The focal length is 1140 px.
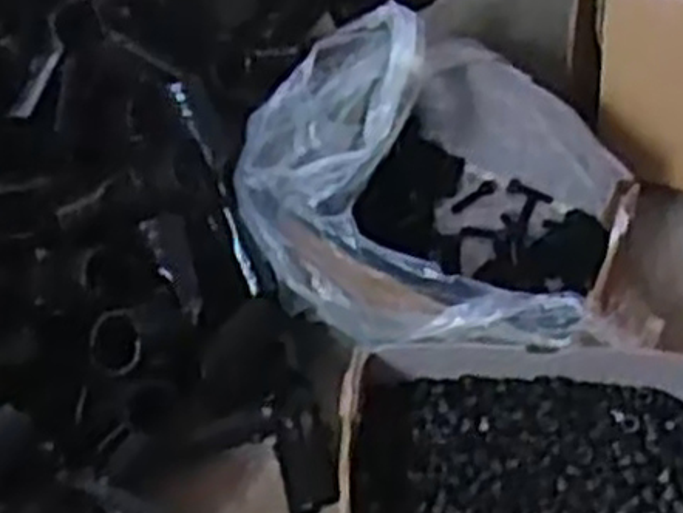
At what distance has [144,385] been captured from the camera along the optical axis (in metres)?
0.630

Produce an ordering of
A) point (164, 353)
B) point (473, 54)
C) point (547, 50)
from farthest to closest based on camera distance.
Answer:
point (547, 50), point (473, 54), point (164, 353)

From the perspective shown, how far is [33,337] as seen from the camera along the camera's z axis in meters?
0.686

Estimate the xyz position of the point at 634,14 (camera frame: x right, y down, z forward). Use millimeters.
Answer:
(181, -149, 701)

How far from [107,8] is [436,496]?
34.2cm

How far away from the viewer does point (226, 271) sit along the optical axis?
0.664 m

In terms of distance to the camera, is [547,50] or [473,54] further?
[547,50]

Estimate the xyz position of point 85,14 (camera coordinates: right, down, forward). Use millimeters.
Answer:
(-146, -138, 675)

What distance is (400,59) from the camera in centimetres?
66.2

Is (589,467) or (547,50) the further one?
(547,50)

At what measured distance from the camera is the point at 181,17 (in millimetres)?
721

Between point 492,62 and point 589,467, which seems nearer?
point 589,467

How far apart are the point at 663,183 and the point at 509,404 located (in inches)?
7.93

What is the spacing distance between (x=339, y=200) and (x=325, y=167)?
30 millimetres

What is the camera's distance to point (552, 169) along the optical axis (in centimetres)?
74.4

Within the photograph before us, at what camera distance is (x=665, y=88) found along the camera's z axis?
71.7 centimetres

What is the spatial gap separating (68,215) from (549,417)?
29.8cm

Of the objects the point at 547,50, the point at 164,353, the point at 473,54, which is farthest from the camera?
the point at 547,50

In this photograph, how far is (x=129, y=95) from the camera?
675mm

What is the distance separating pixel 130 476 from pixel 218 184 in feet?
0.577

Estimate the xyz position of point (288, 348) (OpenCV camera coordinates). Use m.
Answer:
(-0.031, 0.055, 0.680)

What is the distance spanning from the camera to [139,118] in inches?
26.58

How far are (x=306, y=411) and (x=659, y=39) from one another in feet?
1.036
